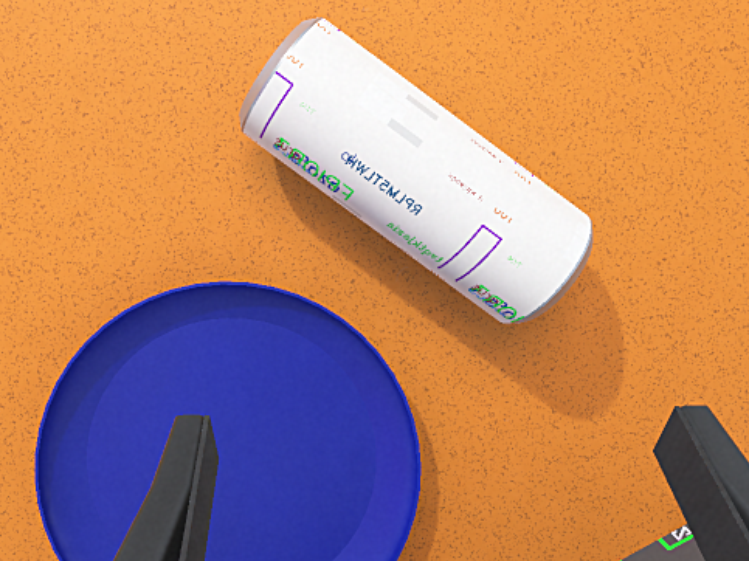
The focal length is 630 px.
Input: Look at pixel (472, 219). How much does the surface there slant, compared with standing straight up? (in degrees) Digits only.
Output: 82
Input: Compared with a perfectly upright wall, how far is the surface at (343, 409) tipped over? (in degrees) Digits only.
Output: 90
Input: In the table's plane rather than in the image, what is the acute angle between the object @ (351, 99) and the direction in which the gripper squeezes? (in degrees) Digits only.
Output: 38
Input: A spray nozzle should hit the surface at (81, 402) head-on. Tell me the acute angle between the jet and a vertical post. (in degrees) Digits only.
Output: 23
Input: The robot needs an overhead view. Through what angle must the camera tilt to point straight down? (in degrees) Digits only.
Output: 10
